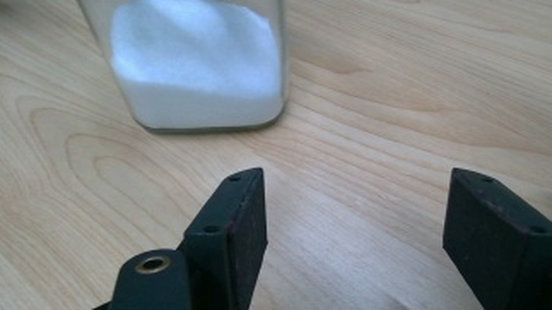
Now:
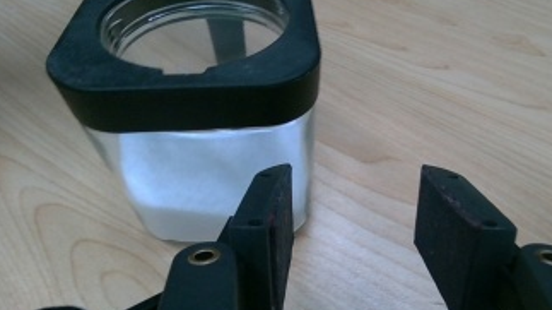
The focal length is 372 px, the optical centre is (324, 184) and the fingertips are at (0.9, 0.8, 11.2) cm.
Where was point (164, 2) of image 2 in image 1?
out of view
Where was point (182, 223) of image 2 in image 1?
[167, 103]
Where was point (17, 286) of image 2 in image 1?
[17, 168]
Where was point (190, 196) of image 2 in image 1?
[175, 72]
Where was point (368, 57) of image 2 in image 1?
out of view
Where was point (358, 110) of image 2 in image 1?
[333, 34]
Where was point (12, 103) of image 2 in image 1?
[6, 33]
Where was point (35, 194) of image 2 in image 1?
[30, 101]
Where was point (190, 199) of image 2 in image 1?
[175, 75]
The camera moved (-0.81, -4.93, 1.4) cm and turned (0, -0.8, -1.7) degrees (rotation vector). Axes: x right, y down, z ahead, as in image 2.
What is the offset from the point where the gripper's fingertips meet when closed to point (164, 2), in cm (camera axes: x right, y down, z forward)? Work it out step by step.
Match in image 1: out of view, so can't triangulate
Depth by eye ≈ 13.0 cm
Right of the camera = (x − centre x) × depth / focal length = (164 − 324) × 13.0 / 372 = -5.6 cm
Down from the camera = (y − centre y) × depth / focal length = (2 − 184) × 13.0 / 372 = -6.4 cm
From the fingertips = (right, down, depth) − fingertips = (-5.6, -6.4, 13.0) − (0.9, 0.8, 11.2) = (-6.5, -7.2, 1.8) cm
Between the fingers? no
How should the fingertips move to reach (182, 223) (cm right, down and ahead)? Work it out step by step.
Match in image 1: (167, 103)
Lens distortion: small
Corrected for the turn = (167, 103) rotated by (0, 0.8, 1.7) degrees = (176, 99)
Disparity in y = 99 − 223 = -124 px
Pixels from centre = 99 − 184 = -85 px
Depth = (focal length × move down − pixels from centre × move ahead) / disparity = (372 × (-4.93) − (-85) × 1.4) / (-124) = (-1833.96 − (-119)) / (-124) = -1714.96 / (-124) = 13.8 cm
Right of the camera = (x − centre x) × depth / focal length = (182 − 324) × 13.8 / 372 = -5.3 cm
Down from the camera = (y − centre y) × depth / focal length = (223 − 184) × 13.8 / 372 = 1.4 cm
From the fingertips = (right, down, depth) − fingertips = (-5.3, 1.4, 13.8) − (0.9, 0.8, 11.2) = (-6.2, 0.6, 2.6) cm
Between the fingers? no
